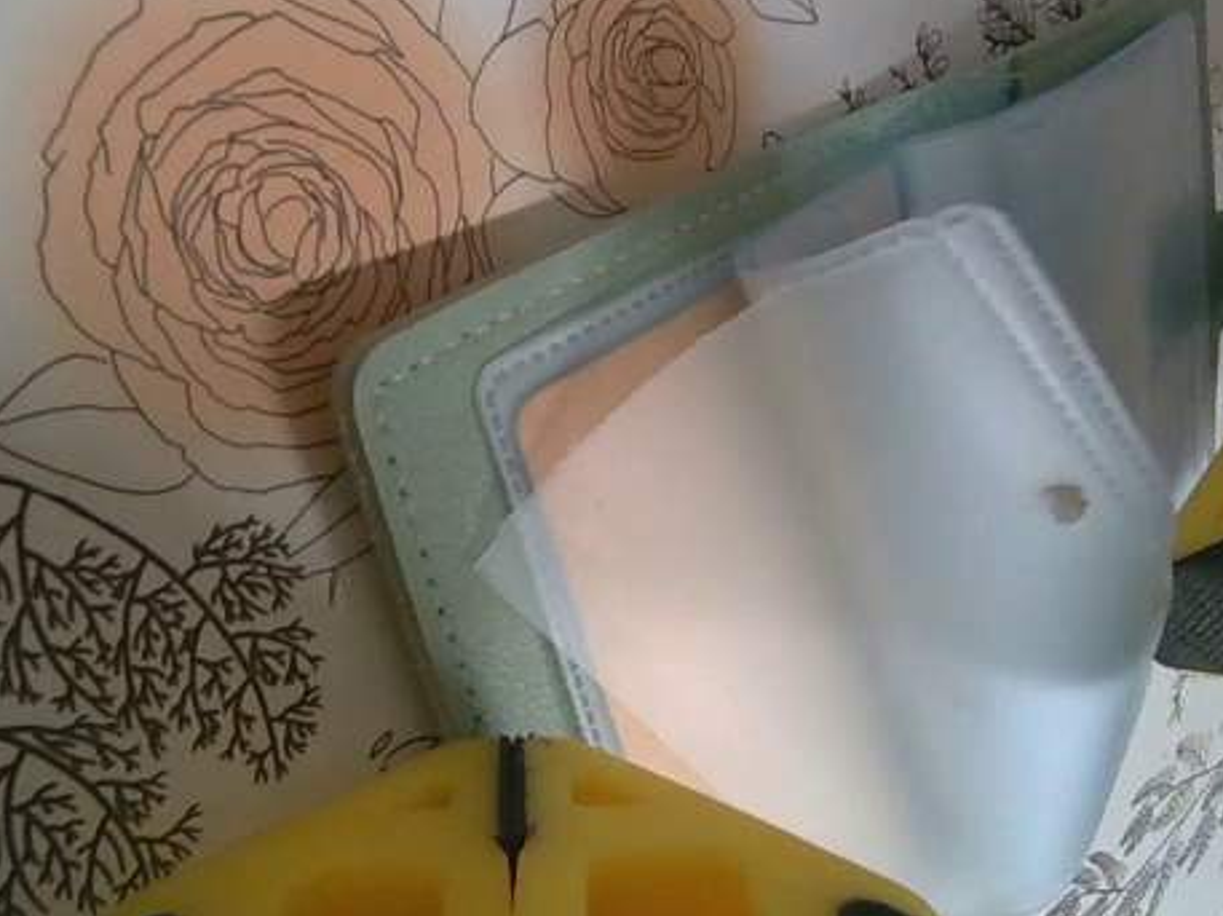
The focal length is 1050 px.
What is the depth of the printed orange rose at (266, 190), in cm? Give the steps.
Actual span ≈ 3.9 cm
Edge pixels: (122, 384), (403, 6)
Span in pixels = sqrt((403 - 122)^2 + (384 - 6)^2) = 471 px
Depth = focal length * actual span / span in pixels = 1050 * 3.9 / 471 = 8.7 cm
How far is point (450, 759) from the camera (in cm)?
8.5
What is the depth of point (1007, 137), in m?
0.132
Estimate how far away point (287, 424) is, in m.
0.087
